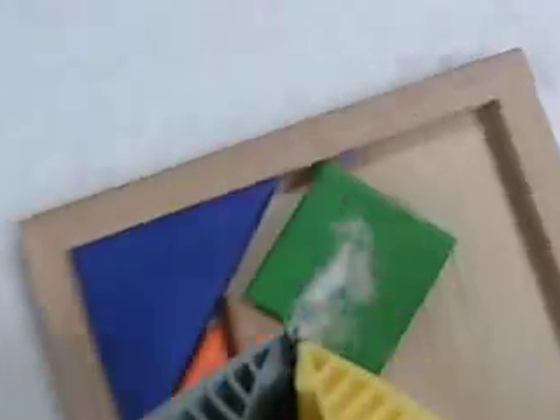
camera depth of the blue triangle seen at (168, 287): 0.18 m
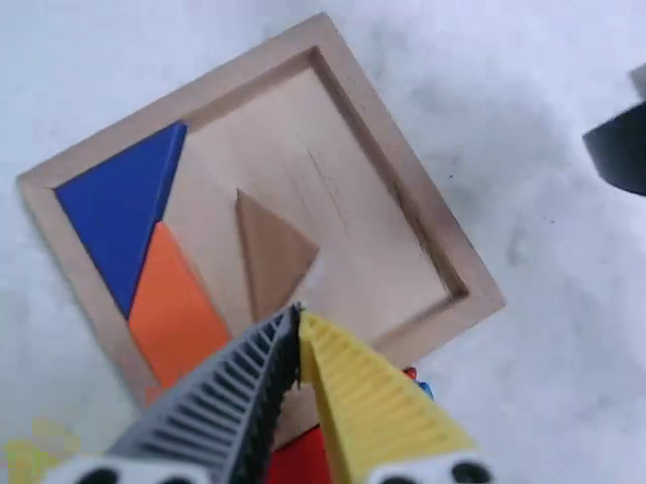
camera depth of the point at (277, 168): 0.17 m
